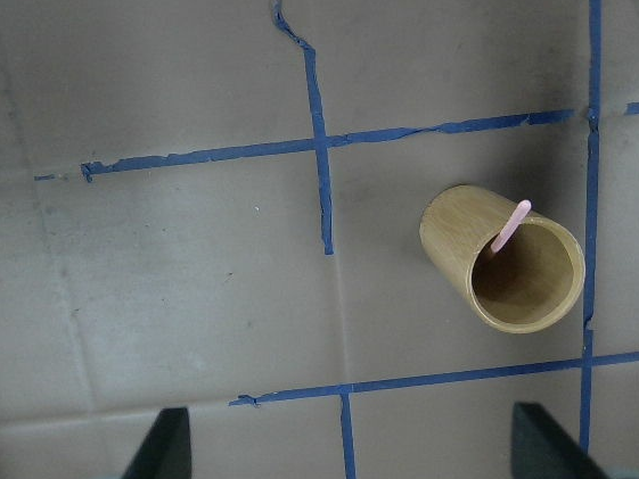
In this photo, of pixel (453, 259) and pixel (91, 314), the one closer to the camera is pixel (453, 259).
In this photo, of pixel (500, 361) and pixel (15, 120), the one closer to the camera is pixel (15, 120).
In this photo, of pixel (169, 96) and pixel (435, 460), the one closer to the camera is pixel (169, 96).
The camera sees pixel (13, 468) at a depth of 53.4cm.
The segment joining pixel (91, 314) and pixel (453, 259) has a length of 33.2cm.
